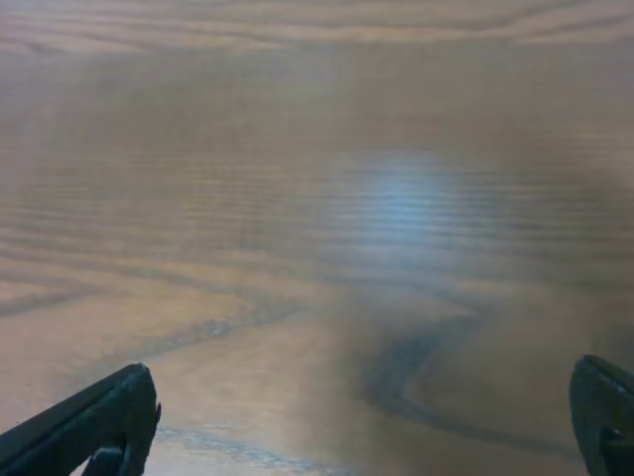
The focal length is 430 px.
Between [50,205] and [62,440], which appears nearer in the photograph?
[62,440]

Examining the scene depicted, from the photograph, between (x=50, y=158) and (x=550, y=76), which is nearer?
(x=550, y=76)

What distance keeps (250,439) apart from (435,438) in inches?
2.92

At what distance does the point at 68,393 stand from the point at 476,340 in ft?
0.60

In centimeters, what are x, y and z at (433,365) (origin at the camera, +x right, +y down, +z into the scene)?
(4.9, 5.4, 17.7)

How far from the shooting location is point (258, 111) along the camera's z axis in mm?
264

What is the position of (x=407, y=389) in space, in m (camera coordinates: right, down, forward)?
(0.038, 0.063, 0.175)

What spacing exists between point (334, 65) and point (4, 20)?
276 mm

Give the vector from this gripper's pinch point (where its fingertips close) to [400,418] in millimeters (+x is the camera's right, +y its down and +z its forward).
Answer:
(26, 38, 75)

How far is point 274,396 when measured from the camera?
183 millimetres

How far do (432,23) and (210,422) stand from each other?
0.27m

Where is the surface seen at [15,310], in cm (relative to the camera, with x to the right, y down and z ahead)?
(-15.0, 3.6, 22.6)

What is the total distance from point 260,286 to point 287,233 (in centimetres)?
3.0

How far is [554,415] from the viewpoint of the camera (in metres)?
0.16

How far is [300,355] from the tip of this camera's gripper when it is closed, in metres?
0.10

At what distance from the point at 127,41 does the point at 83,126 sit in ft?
0.26

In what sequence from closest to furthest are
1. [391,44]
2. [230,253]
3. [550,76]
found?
[230,253] < [550,76] < [391,44]

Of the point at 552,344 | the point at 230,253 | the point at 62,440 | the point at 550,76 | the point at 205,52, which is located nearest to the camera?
the point at 62,440

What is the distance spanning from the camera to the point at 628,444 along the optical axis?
2.96 inches

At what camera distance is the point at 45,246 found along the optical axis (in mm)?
242

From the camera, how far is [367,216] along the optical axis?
0.710 ft

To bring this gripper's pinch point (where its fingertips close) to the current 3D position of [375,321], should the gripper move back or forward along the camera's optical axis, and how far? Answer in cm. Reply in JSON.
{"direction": "forward", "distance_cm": 9.6}

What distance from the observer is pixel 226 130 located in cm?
26.1

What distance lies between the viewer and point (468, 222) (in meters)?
0.20

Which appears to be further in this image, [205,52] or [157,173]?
[205,52]

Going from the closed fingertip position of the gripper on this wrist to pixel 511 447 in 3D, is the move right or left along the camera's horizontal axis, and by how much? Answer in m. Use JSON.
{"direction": "right", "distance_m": 0.067}

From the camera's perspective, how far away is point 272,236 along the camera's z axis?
22.1cm
